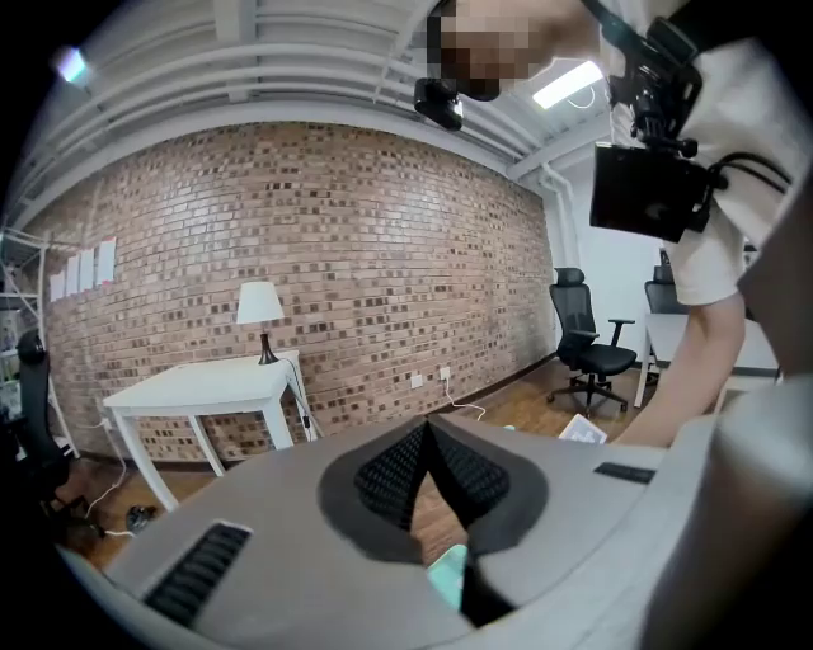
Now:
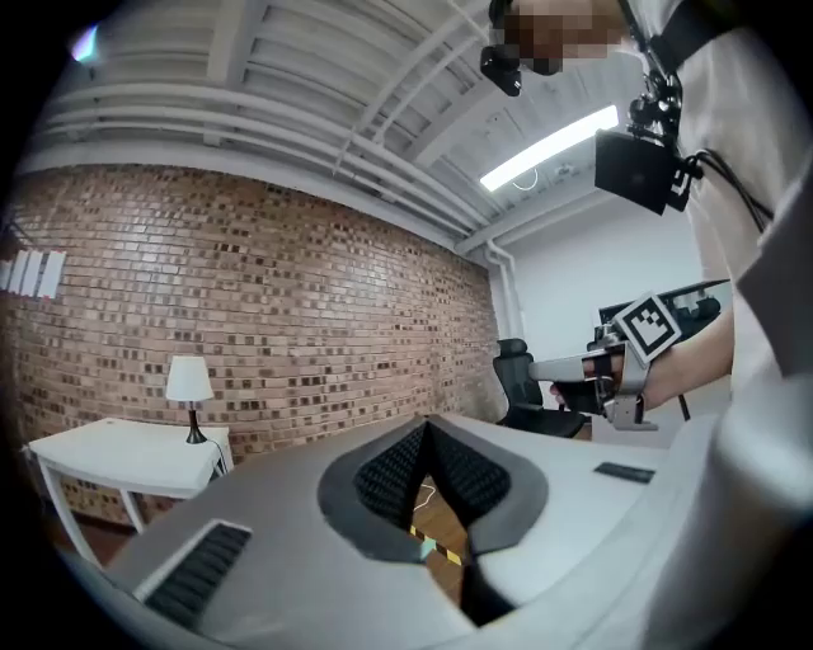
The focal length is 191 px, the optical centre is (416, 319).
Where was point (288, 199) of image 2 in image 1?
[332, 133]
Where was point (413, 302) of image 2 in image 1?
[467, 227]
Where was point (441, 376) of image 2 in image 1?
[495, 303]
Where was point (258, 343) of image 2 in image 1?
[322, 269]
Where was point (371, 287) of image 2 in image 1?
[425, 211]
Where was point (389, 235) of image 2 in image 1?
[438, 159]
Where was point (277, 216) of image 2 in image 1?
[323, 150]
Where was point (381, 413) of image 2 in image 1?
[439, 333]
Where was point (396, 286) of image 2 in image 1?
[450, 210]
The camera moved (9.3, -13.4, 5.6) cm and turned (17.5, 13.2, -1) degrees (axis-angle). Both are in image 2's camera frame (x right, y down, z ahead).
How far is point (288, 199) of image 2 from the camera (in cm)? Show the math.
Same point in image 1: (332, 133)
Lens distortion: too large to triangulate
Depth by eye: about 109.1 cm
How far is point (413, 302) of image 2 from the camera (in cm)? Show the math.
Same point in image 1: (467, 227)
Lens distortion: small
With the camera's turn undone = (467, 227) rotated by (-17.5, -13.2, 1) degrees = (420, 294)
Disparity in y = 294 - 302 = -8 px, too small to triangulate
Depth by eye: about 168.9 cm
